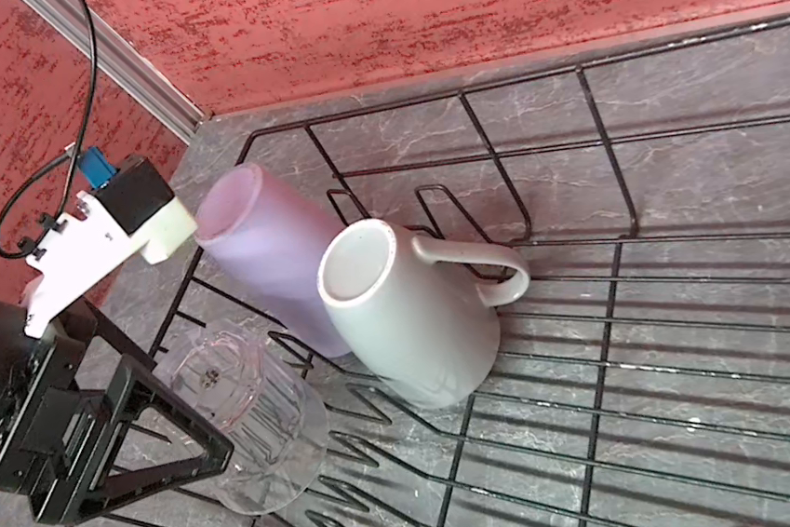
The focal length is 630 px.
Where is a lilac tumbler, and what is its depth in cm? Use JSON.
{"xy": [266, 233], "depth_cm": 39.2}
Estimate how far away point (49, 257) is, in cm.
30.3
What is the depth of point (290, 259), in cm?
40.4
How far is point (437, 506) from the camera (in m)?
0.39
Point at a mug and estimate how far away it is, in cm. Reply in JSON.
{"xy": [408, 306], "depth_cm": 33.5}
